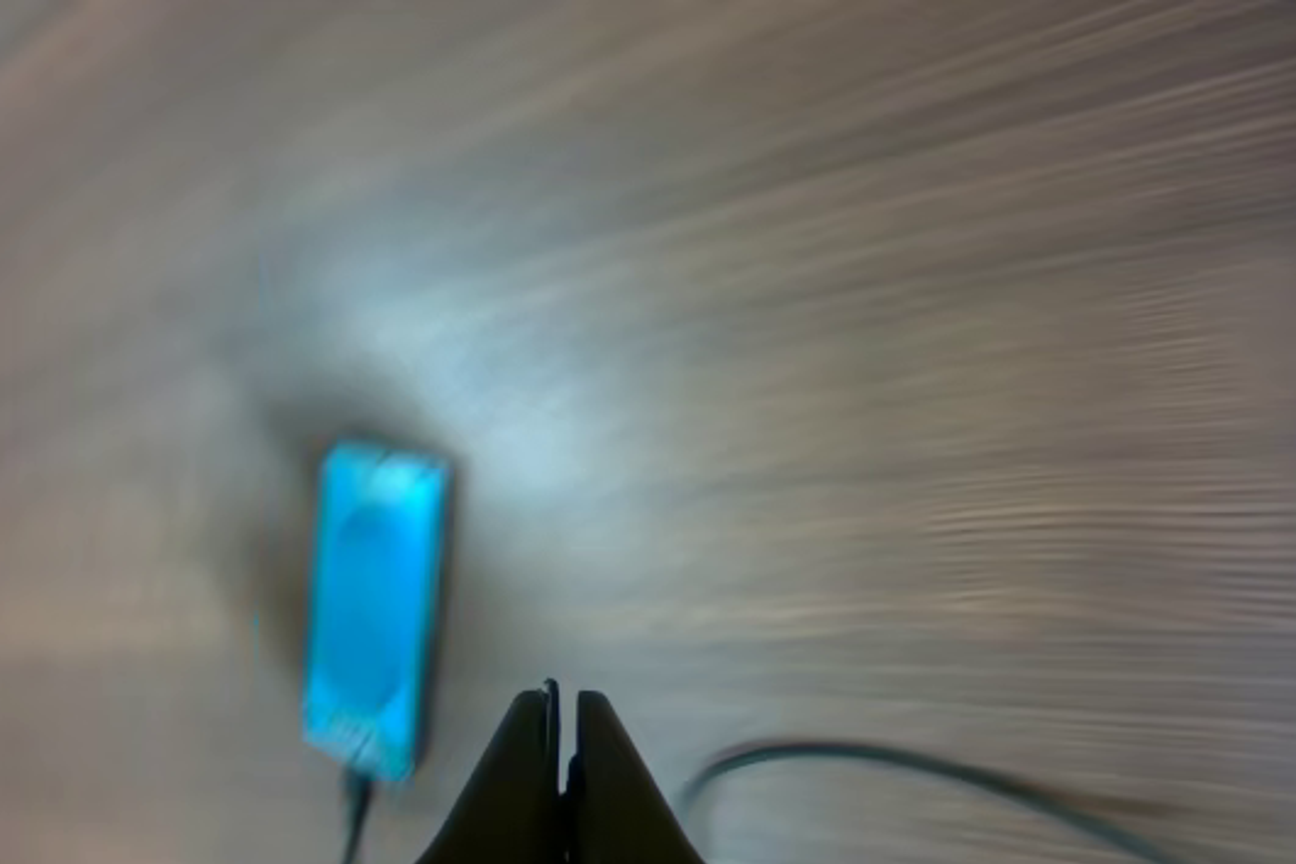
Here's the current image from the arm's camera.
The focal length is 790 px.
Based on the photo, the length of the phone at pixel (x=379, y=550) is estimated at 15.0 cm.
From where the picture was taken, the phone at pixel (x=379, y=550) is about 34.7 cm away.
